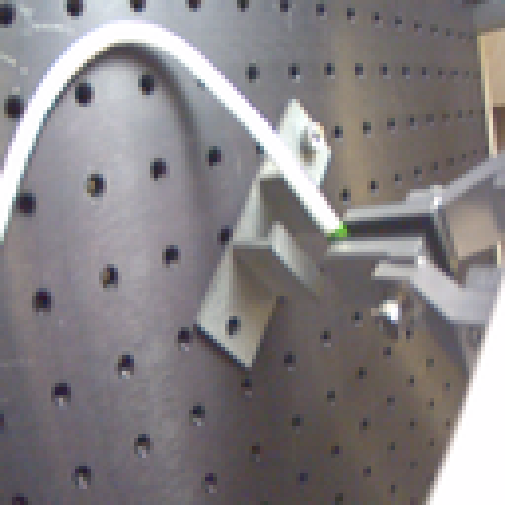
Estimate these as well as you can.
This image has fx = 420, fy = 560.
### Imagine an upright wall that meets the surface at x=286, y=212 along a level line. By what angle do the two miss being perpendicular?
88°.

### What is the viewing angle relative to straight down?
36°.

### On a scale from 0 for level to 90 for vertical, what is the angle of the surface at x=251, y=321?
1°.

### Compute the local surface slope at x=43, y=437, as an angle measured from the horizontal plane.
0°.

